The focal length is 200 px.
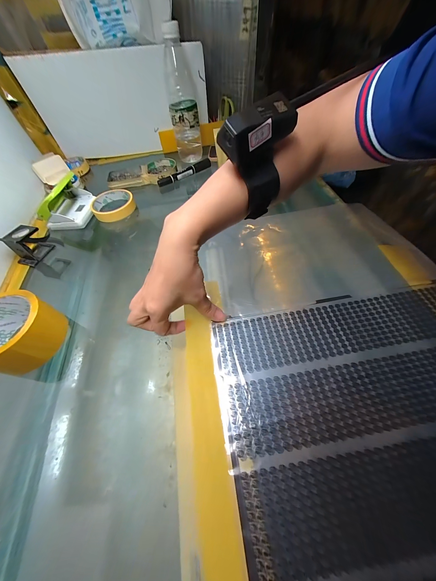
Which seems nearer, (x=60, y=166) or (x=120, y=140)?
(x=60, y=166)

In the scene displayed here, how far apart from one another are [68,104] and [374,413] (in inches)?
34.11

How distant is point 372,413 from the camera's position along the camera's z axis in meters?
0.206

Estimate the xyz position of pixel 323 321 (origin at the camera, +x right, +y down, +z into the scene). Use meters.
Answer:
(0.136, 0.040, 0.264)

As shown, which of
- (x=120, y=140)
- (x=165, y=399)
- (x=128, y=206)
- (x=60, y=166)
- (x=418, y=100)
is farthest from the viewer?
(x=120, y=140)

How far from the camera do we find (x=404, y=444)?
0.191 meters

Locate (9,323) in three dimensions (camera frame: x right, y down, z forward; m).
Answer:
(-0.298, 0.047, 0.292)

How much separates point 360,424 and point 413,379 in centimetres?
8.0

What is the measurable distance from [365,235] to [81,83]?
0.708 metres

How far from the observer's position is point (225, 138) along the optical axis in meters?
0.172

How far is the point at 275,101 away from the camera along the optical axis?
0.568 ft

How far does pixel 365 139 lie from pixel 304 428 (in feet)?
0.920

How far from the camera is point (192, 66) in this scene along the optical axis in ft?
1.553

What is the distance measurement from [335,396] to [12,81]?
2.864ft

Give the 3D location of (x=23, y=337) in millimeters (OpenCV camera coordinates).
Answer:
(-223, 55, 235)

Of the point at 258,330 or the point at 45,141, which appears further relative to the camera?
the point at 45,141

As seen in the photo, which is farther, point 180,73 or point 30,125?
point 30,125

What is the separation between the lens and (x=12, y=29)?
1.753ft

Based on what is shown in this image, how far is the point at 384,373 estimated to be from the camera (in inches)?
8.84

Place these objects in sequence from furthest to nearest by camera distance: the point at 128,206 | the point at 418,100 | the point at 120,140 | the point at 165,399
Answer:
the point at 120,140 > the point at 128,206 > the point at 165,399 > the point at 418,100

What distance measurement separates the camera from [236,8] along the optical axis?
1.628ft

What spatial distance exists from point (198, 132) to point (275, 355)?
1.841 ft

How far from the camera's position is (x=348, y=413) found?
20.7 cm
